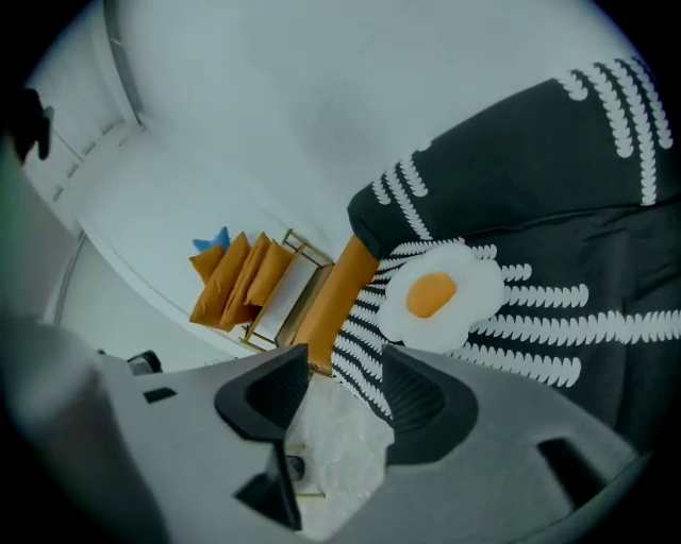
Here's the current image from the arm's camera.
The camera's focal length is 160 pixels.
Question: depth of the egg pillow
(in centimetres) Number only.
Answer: 32.9

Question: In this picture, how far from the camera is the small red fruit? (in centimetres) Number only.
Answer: not in the image

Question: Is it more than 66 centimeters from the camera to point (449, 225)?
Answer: no

